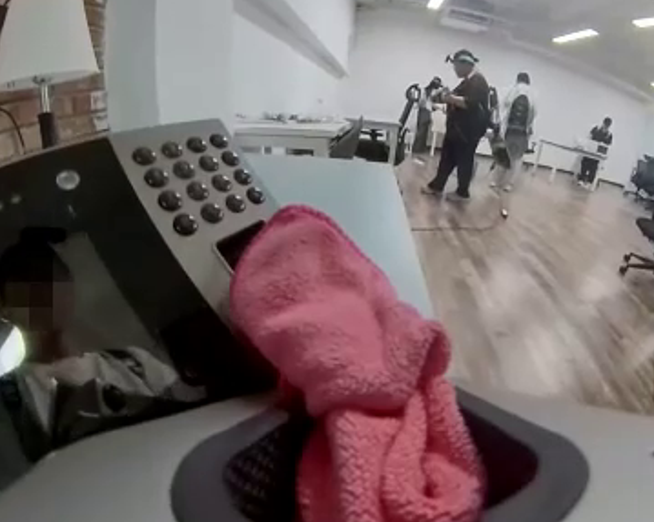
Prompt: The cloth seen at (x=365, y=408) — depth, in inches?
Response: ~3.2 in

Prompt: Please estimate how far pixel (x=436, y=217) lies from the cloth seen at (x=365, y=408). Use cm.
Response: ~241.8 cm

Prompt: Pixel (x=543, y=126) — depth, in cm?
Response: ~409.7 cm

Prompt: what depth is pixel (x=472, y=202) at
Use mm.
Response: ~2665 mm

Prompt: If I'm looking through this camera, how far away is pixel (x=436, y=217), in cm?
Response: ~226.6 cm

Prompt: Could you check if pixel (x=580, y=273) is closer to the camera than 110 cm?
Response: no

